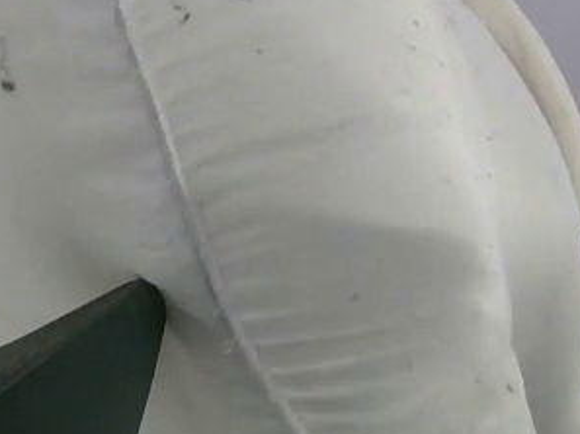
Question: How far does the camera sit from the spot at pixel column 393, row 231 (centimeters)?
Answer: 14.0 centimeters

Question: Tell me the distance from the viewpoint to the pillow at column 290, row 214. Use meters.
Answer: 0.140 meters

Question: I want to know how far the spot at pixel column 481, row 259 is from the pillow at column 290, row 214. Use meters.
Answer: 0.037 meters

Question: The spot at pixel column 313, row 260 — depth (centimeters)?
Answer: 14.2 centimeters

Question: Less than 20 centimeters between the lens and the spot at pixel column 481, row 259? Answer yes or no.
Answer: Yes

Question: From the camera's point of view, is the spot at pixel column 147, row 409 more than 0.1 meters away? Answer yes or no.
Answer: Yes

